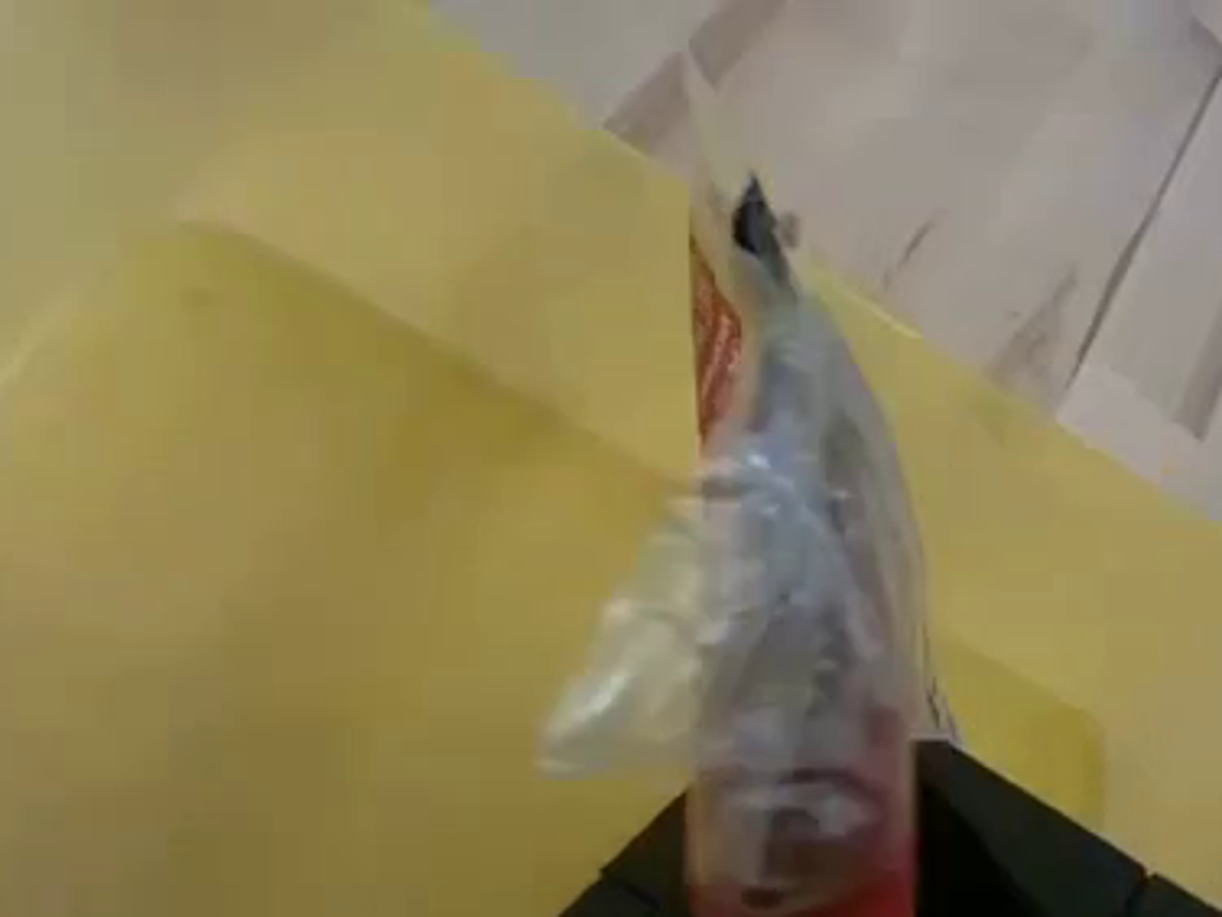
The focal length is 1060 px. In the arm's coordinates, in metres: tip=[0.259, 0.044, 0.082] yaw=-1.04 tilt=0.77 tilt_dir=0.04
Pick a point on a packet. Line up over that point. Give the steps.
Packet: pixel (791, 651)
Where the gripper would land: (594, 847)
Error right in the picture: about -0.025 m, after correcting for the viewing angle (in raw pixels, the point is right of the landing spot)
Error up in the picture: about 0.002 m
Picture right, in the arm's axes = (cos(yaw), sin(yaw)) = (cos(-1.04), sin(-1.04)) = (0.506, -0.862)
Picture up, in the arm's axes = (-sin(yaw), cos(yaw)) = (0.862, 0.506)
Move = error right * picture right + error up * picture up = -0.025 * (0.506, -0.862) + 0.002 * (0.862, 0.506) = (-0.011, 0.023) m
New position = tip + move = (0.259, 0.044) + (-0.011, 0.023) = (0.248, 0.067) m
Distance to move = sqrt((-0.011)^2 + 0.023^2) = 0.025 m
Lined up before moving (within 0.02 m)? 0.025 >= 0.02, so no
